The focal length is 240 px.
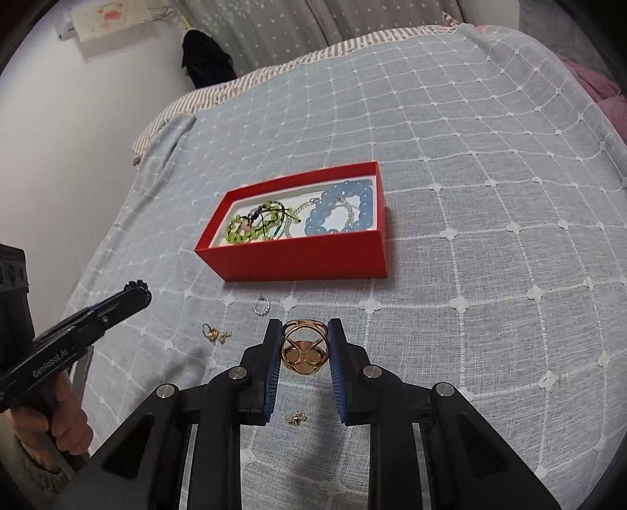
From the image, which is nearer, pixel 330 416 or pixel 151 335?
pixel 330 416

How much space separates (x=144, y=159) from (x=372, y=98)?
0.88 metres

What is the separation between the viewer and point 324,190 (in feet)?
0.75

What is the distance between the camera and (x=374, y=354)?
0.16 meters

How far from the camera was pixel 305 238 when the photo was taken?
175 mm

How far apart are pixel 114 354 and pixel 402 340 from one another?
40.1 centimetres

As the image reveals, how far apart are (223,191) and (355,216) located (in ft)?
1.04

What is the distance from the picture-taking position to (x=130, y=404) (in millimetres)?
202

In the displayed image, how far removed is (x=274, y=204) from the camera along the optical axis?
24.3 cm

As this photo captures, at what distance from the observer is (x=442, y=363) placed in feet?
0.43

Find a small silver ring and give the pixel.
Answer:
(261, 305)

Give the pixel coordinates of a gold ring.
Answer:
(303, 346)

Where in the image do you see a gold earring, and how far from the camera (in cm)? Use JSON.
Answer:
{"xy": [213, 334], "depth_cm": 22.6}

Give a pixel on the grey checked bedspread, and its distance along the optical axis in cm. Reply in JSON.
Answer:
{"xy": [489, 195], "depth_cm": 19.2}

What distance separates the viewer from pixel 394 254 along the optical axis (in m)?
0.20

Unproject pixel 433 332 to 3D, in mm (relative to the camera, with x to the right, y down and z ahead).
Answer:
(90, 48, 149)

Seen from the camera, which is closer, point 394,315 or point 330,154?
point 394,315

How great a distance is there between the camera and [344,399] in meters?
0.07

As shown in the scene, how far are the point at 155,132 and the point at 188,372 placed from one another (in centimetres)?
103.2

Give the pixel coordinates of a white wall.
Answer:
(58,137)

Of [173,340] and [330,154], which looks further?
[330,154]

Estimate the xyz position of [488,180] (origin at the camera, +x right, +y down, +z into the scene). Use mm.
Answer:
(207, -95, 203)
